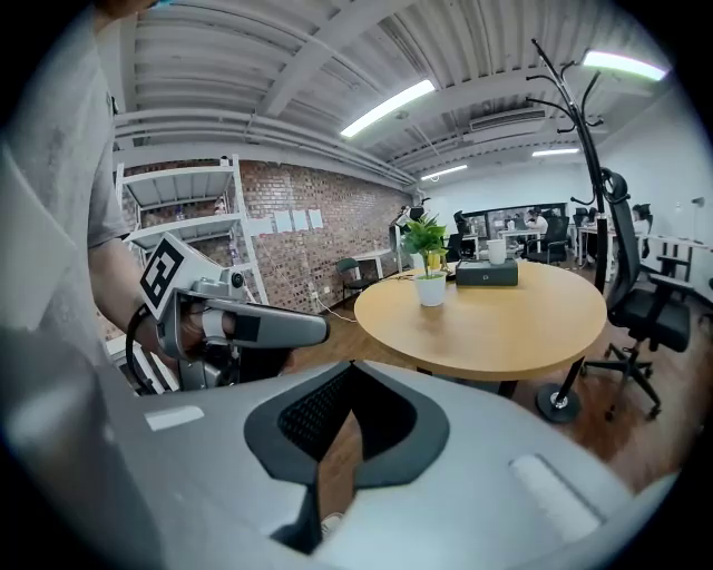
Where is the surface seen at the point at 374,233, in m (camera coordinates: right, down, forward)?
(0.459, -1.069, 3.764)

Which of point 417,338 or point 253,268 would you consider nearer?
point 417,338

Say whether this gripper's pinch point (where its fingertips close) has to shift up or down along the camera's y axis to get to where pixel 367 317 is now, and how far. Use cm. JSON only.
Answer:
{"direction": "down", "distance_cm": 7.5}

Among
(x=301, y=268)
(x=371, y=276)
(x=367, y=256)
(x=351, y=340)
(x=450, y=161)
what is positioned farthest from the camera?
(x=450, y=161)

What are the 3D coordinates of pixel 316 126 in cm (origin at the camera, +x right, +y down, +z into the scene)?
(-59.9, -244.8, 210.8)

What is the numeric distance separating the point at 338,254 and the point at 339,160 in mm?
1866

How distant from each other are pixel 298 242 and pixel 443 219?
2.068m

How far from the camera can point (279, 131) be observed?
1.612 m

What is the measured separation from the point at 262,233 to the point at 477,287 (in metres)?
2.220

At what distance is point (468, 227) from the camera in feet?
12.059

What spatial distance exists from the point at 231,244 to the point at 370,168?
3265 mm

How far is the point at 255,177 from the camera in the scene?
1806mm

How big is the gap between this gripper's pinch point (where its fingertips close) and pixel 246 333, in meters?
0.078

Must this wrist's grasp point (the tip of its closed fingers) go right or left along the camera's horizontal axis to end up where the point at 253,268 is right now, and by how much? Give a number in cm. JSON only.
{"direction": "left", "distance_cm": 84.3}

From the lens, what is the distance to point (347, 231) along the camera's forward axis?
3.095 meters

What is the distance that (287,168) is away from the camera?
214.7 cm

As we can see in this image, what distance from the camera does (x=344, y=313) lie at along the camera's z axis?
2.623 meters

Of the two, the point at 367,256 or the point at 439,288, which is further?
the point at 367,256

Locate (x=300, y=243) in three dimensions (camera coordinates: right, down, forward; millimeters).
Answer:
(-787, -533, 2356)

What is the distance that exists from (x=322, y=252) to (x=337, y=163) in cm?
180.5

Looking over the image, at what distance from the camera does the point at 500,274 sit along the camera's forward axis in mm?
524

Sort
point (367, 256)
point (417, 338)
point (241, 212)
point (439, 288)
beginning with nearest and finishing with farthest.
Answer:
point (417, 338) < point (439, 288) < point (241, 212) < point (367, 256)

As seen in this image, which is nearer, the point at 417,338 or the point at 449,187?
the point at 417,338

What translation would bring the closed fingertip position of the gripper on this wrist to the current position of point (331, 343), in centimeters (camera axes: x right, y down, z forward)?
(-26.8, 69.7, 181.1)

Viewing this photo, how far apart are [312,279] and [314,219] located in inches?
37.20

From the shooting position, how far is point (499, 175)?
3.542 m

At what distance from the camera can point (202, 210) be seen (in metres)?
1.387
